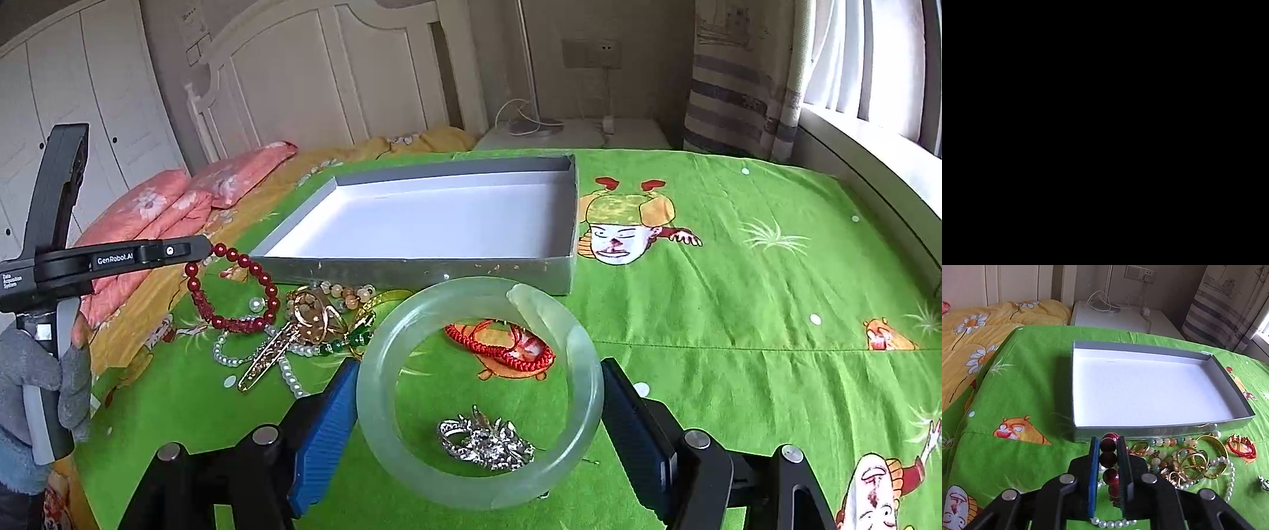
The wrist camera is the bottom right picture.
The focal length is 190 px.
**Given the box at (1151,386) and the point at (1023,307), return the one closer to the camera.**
The box at (1151,386), by the look of it.

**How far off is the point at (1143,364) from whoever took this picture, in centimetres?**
Around 33 centimetres.

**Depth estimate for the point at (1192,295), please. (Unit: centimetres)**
The point at (1192,295) sits about 96 centimetres away.

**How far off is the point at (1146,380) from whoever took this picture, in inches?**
The camera is 12 inches from the point at (1146,380).

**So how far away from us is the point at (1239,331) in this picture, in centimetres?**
The point at (1239,331) sits about 59 centimetres away.

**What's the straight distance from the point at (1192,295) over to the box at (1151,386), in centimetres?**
Roughly 102 centimetres.

